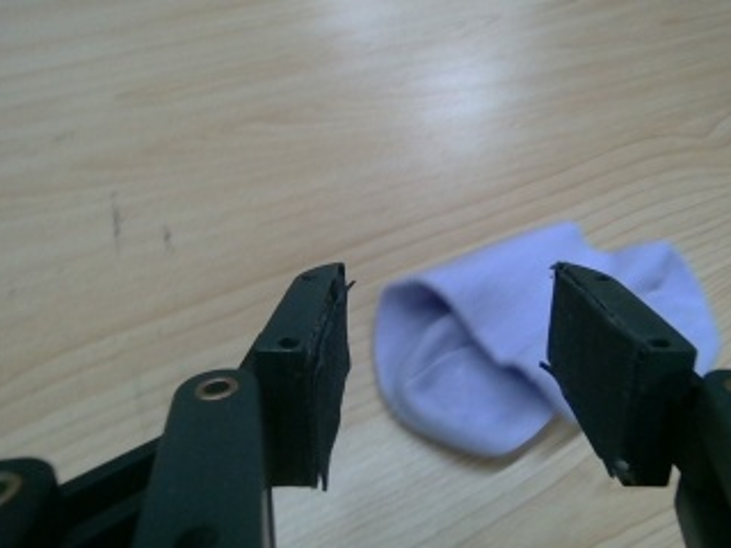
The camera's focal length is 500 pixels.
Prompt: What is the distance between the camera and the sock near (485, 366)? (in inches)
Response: 7.1

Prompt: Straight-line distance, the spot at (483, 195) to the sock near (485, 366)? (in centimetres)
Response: 9.6

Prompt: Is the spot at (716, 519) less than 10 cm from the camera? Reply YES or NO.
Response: YES

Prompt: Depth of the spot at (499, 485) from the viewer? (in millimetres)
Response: 162

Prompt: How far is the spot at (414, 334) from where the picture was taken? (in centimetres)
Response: 19.1

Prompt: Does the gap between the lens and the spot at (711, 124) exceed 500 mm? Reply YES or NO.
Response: NO

